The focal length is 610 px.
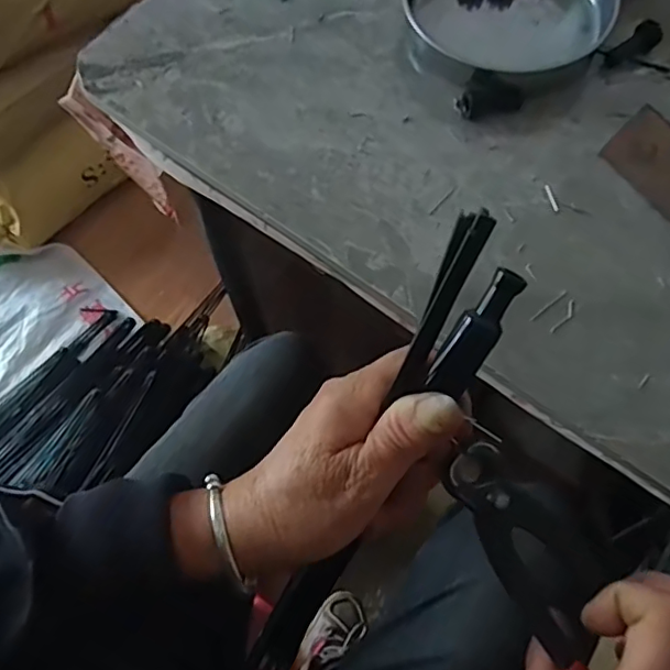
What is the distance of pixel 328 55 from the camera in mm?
434

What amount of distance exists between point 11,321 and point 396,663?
1.082 m

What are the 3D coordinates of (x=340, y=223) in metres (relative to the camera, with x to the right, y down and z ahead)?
(0.003, -0.068, 0.381)

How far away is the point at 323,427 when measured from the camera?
0.256 metres

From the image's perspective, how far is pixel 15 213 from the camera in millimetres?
1197

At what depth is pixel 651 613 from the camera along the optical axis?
0.742ft

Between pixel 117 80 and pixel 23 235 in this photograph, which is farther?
pixel 23 235

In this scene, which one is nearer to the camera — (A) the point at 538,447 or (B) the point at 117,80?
(B) the point at 117,80

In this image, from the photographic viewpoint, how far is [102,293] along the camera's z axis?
1260 mm

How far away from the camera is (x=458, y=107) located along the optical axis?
16.33 inches

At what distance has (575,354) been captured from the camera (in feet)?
1.137

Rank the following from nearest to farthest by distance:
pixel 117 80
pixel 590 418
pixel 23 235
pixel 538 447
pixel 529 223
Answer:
pixel 590 418, pixel 529 223, pixel 117 80, pixel 538 447, pixel 23 235

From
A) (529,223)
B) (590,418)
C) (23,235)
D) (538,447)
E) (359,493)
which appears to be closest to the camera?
(359,493)

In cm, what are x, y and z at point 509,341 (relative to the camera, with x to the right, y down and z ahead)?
(10.0, 0.4, 34.7)

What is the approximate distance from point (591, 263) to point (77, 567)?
0.318 meters

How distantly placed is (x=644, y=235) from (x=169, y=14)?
0.360 metres

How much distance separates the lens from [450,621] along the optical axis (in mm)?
425

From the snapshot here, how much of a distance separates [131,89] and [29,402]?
865 millimetres

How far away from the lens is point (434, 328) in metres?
0.240

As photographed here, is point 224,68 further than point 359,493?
Yes

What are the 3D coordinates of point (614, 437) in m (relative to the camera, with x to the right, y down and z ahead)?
(0.151, 0.056, 0.328)

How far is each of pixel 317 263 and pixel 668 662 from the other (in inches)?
10.64

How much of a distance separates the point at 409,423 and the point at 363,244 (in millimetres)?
161
